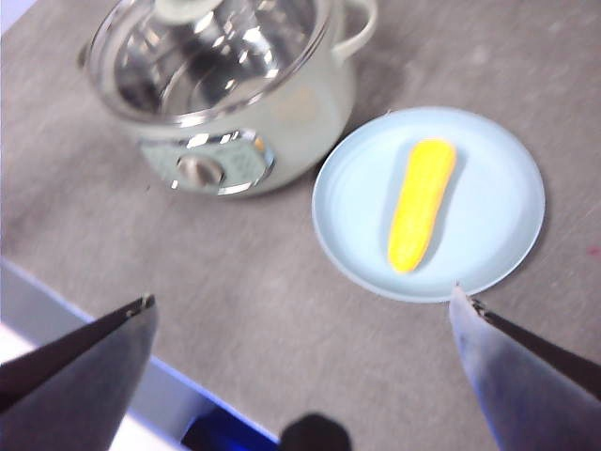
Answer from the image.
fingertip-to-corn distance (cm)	25.1
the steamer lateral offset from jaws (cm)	left: 8.4
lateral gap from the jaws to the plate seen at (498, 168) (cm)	right: 17.9
